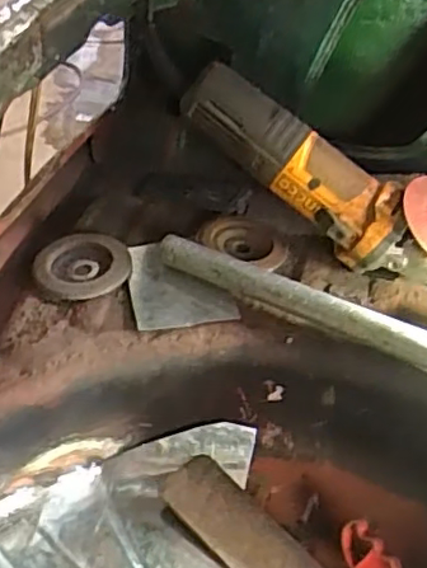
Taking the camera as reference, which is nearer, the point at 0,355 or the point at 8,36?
the point at 8,36

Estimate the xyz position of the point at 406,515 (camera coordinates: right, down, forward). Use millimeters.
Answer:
(166, 199, 607)

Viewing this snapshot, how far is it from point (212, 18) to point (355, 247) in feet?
0.879

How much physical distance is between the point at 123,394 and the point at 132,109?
30.3 cm

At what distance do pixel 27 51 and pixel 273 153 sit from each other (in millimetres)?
214

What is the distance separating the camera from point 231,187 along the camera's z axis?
2.387ft

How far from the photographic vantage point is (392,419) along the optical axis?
58.7 centimetres

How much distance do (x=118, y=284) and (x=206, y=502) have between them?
0.203 meters

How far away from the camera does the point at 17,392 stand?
22.12 inches

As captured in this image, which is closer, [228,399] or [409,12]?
[228,399]

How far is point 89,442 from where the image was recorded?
0.624 metres

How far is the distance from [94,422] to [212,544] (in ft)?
0.469

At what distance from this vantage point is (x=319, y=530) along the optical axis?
2.017 feet

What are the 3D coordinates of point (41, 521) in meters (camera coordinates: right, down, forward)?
(-0.146, 0.201, 0.595)

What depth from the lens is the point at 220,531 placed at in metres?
0.575

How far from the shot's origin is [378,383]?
1.897 ft

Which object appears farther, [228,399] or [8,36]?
[228,399]

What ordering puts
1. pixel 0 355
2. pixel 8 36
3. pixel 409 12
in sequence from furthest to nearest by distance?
1. pixel 409 12
2. pixel 0 355
3. pixel 8 36

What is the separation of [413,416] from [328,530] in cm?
13.0

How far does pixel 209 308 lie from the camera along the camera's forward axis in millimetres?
617

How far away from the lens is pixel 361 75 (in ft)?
2.544

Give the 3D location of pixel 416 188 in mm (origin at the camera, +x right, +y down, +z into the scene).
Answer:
(166, -77, 597)

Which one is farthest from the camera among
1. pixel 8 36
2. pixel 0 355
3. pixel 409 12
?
pixel 409 12
